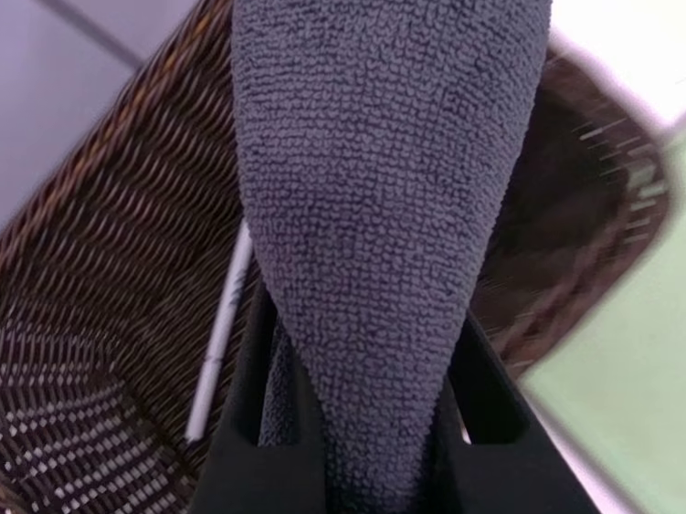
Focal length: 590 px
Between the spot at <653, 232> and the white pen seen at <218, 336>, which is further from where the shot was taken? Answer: The white pen seen at <218, 336>.
